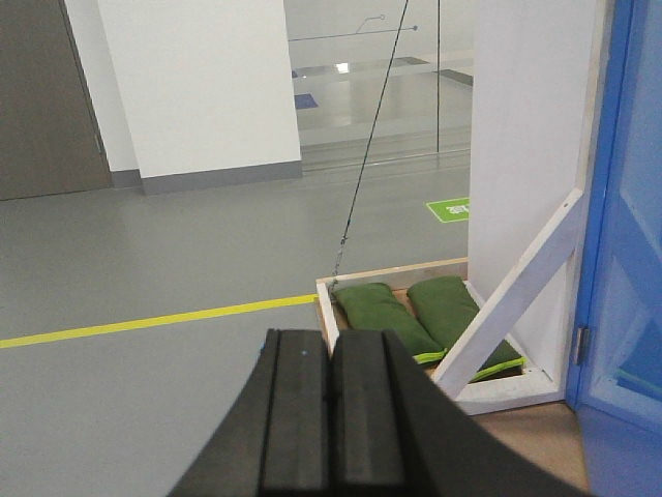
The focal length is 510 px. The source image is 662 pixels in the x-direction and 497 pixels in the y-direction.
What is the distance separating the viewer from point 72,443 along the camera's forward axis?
136.8 centimetres

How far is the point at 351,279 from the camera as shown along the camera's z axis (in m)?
1.831

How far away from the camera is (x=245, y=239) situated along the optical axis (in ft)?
8.093

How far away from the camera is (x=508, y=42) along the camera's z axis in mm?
1297

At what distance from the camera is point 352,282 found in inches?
72.01

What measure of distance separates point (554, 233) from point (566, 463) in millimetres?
515

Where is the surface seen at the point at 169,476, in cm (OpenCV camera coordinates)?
(-38.7, 58.9, 124.2)

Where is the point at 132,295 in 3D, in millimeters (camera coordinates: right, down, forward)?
(-797, 257, 2082)

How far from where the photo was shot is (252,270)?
217.5 centimetres

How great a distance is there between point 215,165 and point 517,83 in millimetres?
2251

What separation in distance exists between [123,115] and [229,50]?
2.790ft

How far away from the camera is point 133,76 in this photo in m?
2.952

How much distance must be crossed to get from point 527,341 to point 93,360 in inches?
53.52

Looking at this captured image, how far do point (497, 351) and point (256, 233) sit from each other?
55.66 inches

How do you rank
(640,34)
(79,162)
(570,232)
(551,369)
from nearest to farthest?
1. (640,34)
2. (570,232)
3. (551,369)
4. (79,162)

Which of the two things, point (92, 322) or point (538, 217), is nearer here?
point (538, 217)

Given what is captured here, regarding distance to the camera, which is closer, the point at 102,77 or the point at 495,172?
the point at 495,172

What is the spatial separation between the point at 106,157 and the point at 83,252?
1.048m

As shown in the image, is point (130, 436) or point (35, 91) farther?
point (35, 91)

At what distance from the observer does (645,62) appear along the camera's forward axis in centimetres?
88.5

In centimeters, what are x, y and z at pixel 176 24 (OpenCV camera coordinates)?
(-85.7, -116.2, 287.6)

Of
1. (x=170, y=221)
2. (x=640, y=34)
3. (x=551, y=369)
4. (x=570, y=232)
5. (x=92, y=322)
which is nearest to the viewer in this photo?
(x=640, y=34)

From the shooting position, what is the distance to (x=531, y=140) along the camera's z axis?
1.262 meters
